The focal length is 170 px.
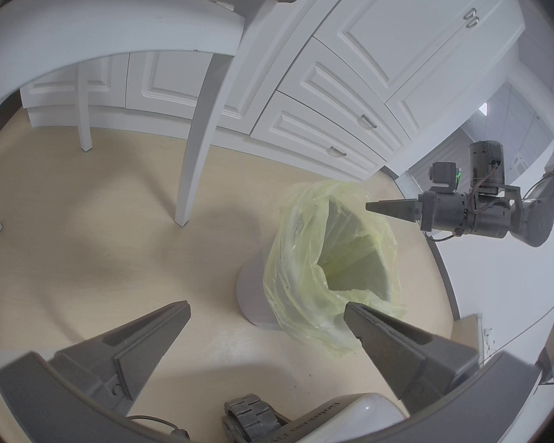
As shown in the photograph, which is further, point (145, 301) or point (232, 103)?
point (232, 103)

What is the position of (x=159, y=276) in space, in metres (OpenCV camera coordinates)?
(-0.231, 0.110, 0.286)

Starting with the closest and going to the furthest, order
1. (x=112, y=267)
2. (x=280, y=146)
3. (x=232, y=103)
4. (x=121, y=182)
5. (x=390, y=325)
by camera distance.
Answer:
(x=390, y=325)
(x=112, y=267)
(x=121, y=182)
(x=232, y=103)
(x=280, y=146)

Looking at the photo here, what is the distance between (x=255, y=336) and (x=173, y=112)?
62.4 centimetres

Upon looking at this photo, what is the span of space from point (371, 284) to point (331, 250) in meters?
0.098

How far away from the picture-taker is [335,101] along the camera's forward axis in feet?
1.613

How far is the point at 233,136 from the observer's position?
1.784 feet

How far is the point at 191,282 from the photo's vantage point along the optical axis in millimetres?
316

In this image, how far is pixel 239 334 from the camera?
31.3cm

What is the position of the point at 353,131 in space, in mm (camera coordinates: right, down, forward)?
(317, -370, 628)

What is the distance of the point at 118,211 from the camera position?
291mm

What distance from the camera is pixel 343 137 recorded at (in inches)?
25.54

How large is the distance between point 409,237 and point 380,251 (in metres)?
1.466

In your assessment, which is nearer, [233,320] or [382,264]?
[382,264]

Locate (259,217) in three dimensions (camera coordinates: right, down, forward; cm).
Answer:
(-5.2, -1.2, 50.6)

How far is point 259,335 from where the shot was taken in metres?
0.332

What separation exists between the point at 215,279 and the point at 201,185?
0.864 ft

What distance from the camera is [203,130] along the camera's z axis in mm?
187

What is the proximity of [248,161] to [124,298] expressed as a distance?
563 mm

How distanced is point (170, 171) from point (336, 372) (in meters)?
0.737

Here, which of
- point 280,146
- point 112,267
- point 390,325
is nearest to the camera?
point 390,325

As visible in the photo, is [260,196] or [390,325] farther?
[260,196]

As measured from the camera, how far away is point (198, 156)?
0.721 feet
